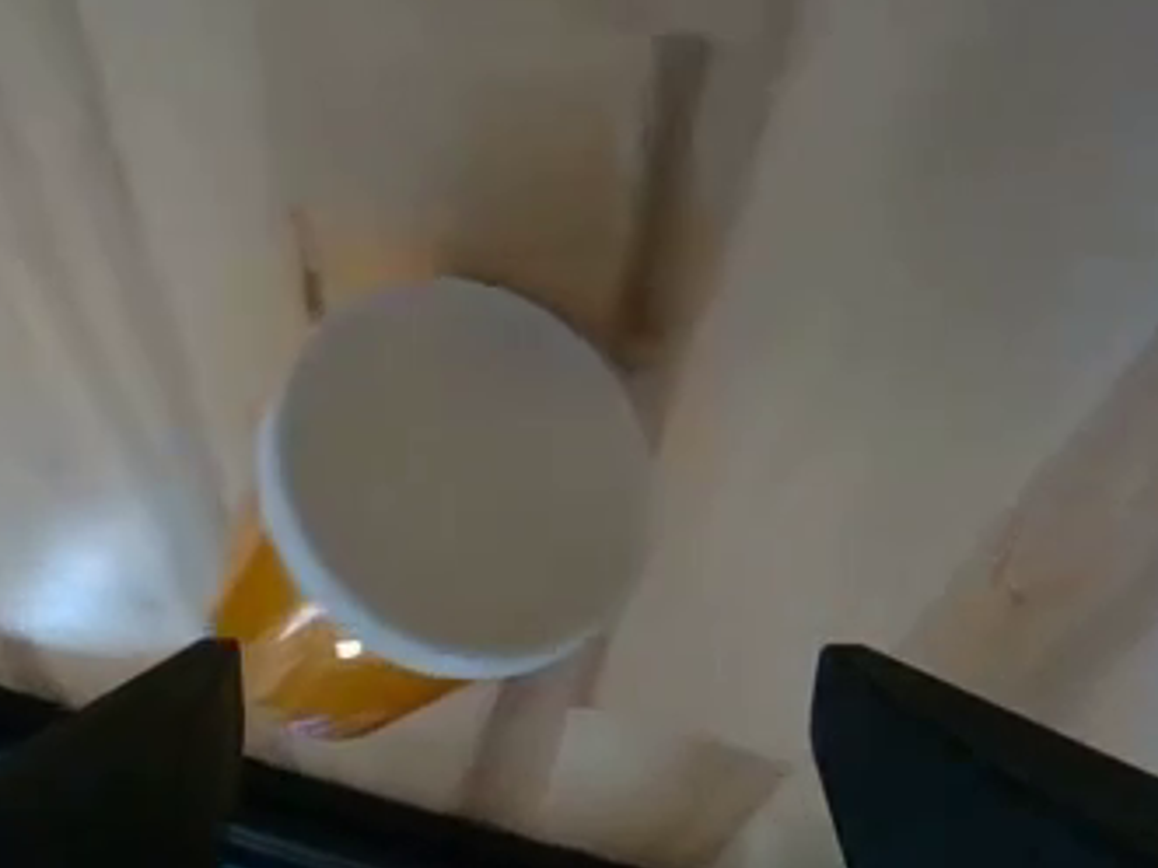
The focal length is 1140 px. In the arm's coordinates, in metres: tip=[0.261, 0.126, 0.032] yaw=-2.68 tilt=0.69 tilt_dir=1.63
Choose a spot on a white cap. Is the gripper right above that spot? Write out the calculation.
White cap: pixel (456, 470)
Going straight down, the gripper lands at: (583, 600)
Gap right in the image ≈ -0.015 m
Gap up in the image ≈ 0.008 m
Image right, in the arm's axes = (cos(yaw), sin(yaw)) = (cos(-2.68), sin(-2.68)) = (-0.895, -0.445)
Image up, in the arm's axes = (-sin(yaw), cos(yaw)) = (0.445, -0.895)
Move = gap right × image right + gap up × image up = -0.015 × (-0.895, -0.445) + 0.008 × (0.445, -0.895) = (0.017, 0.000) m
Target = tip + move = (0.261, 0.126) + (0.017, 0.000) = (0.278, 0.126) m
Distance to move = √(0.017² + 0.000²) = 0.017 m
Lined up (within 0.02 m)? 0.017 < 0.02, so yes
